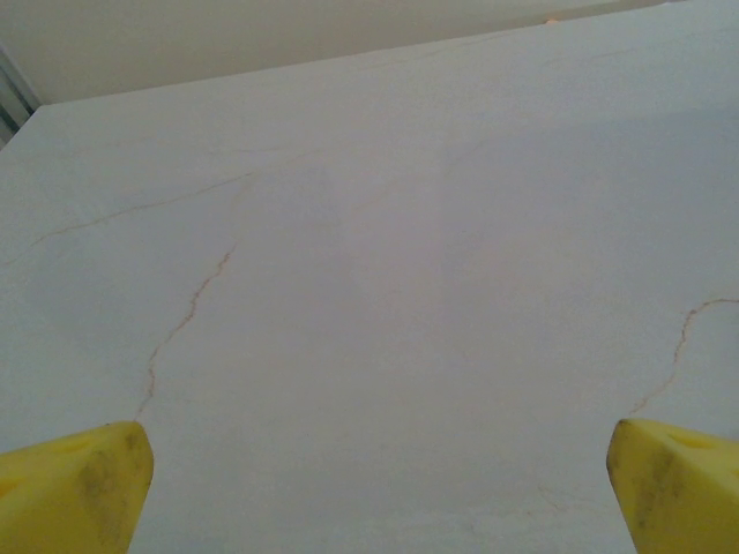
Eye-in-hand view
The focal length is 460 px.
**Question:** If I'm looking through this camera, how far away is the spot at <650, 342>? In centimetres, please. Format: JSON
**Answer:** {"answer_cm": 17.0}

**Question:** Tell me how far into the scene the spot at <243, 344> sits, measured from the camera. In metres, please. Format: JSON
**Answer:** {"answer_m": 0.195}

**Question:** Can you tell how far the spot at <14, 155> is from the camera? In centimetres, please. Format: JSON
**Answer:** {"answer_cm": 33.9}

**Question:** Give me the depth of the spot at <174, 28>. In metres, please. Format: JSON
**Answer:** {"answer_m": 0.379}

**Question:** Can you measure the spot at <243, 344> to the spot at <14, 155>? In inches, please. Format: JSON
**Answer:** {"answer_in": 11.2}

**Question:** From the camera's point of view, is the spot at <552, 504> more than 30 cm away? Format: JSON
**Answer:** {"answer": false}

